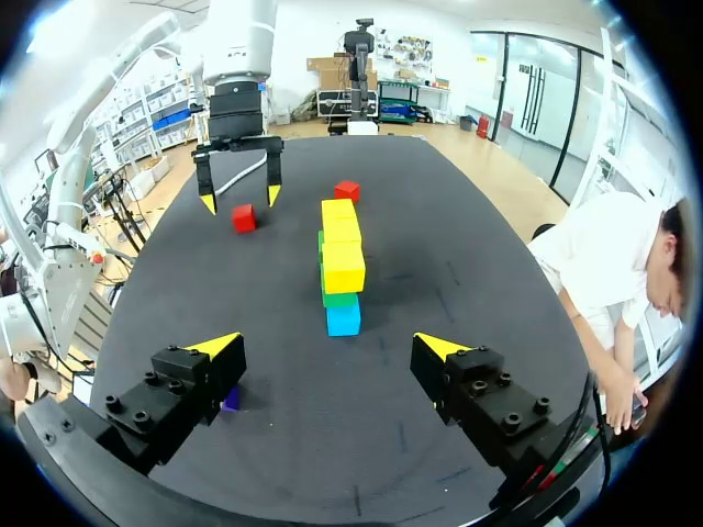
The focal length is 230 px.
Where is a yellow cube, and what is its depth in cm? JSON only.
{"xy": [343, 258], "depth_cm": 17.5}
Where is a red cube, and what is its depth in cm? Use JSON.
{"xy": [347, 189], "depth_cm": 35.7}
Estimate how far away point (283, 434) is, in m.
0.151
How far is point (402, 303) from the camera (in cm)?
24.4
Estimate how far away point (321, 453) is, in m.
0.139
